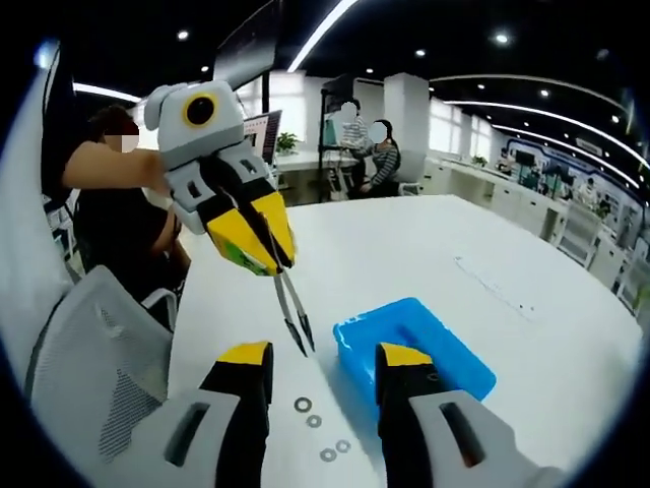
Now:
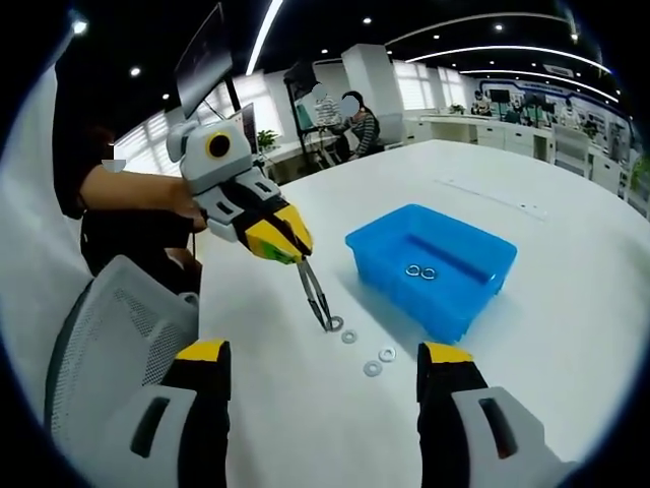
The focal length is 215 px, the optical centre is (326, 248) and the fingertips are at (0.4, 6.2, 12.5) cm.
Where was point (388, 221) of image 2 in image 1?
[383, 314]
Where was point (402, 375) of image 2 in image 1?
[353, 464]
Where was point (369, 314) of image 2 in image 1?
[337, 405]
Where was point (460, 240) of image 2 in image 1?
[448, 354]
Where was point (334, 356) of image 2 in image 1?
[296, 436]
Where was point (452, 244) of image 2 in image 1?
[438, 353]
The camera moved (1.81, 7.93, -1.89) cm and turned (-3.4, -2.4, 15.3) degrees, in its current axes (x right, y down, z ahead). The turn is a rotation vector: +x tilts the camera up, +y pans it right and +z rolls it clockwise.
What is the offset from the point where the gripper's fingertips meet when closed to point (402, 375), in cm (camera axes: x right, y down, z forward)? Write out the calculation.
Match in image 1: (353, 464)
Lens distortion: too large to triangulate
Depth by eye ≈ 15.0 cm
Right of the camera ≈ 6.5 cm
Down from the camera ≈ 10.7 cm
From the fingertips = (right, down, depth) - fingertips = (6.5, 10.7, 15.0) - (0.4, 6.2, 12.5) = (6.1, 4.5, 2.5) cm
Between the fingers? no
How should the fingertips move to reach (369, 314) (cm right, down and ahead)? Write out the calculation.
Match in image 1: (337, 405)
Lens distortion: too large to triangulate
Depth by eye ≈ 21.6 cm
Right of the camera ≈ 4.6 cm
Down from the camera ≈ 7.0 cm
From the fingertips = (right, down, depth) - fingertips = (4.6, 7.0, 21.6) - (0.4, 6.2, 12.5) = (4.2, 0.8, 9.1) cm
Between the fingers? no
